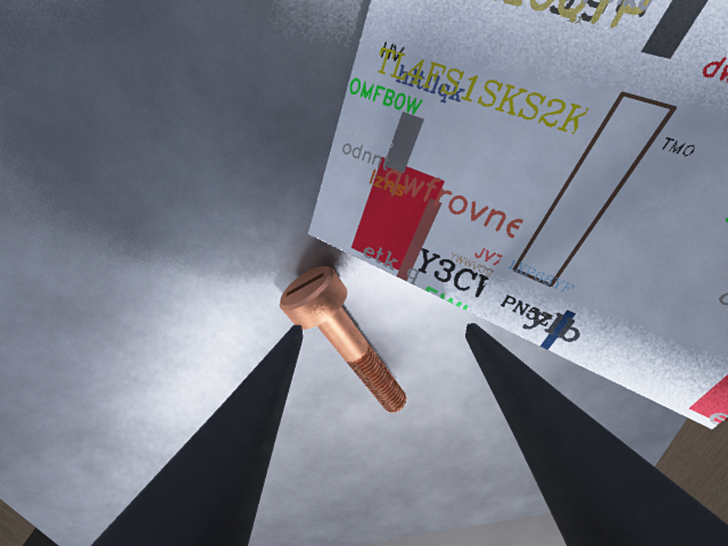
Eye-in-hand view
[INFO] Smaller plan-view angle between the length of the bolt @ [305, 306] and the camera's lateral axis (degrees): 61
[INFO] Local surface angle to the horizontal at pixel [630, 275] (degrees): 28
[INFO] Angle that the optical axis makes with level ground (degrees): 62
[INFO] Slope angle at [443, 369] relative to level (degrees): 0
